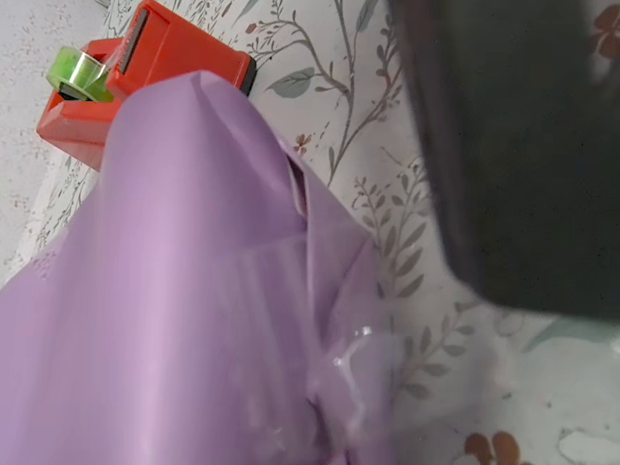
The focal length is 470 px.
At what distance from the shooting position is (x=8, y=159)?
0.484 m

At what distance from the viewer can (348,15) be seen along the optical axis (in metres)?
0.214

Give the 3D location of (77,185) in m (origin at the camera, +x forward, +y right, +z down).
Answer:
(0.418, -0.222, -0.043)

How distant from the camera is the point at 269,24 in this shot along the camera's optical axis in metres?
0.261

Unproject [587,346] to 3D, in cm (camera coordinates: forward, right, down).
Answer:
(11.0, 5.4, 2.2)

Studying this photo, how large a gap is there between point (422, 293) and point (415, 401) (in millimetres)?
27

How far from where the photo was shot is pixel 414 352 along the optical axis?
0.131m

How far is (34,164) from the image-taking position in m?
0.504

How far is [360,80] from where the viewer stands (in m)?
0.193

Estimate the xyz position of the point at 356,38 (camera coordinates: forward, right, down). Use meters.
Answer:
(0.204, 0.016, -0.073)

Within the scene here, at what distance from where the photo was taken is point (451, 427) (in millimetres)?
118

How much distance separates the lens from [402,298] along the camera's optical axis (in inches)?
5.52

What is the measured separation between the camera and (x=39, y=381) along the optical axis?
0.100m
